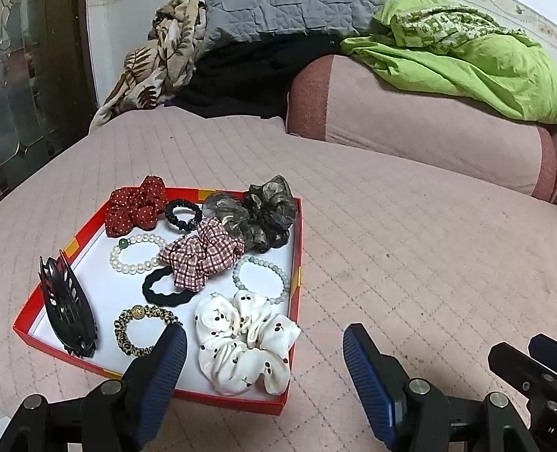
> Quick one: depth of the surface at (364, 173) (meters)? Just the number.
0.530
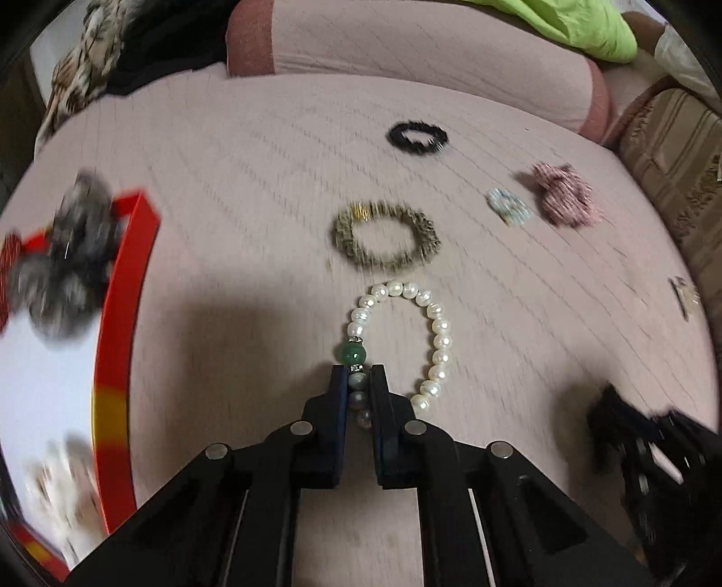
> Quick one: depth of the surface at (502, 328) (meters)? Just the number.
0.149
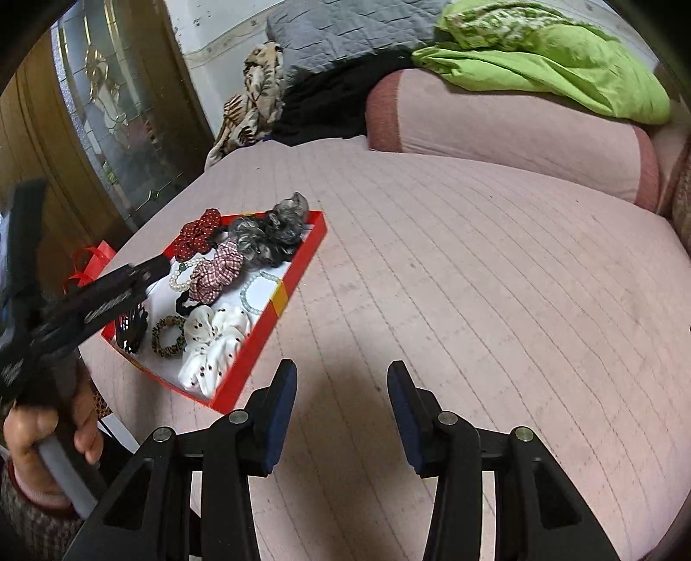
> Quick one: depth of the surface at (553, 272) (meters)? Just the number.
0.237
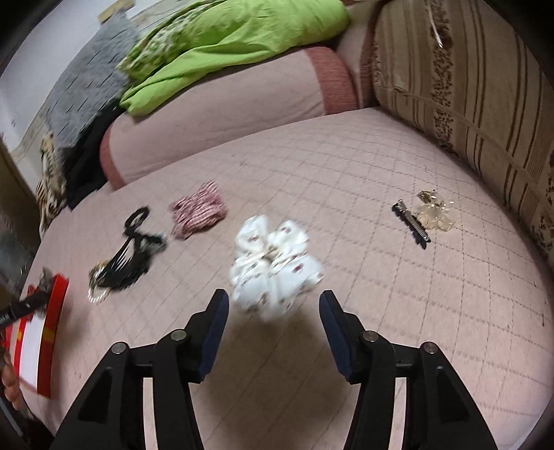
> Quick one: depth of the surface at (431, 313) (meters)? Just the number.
0.131
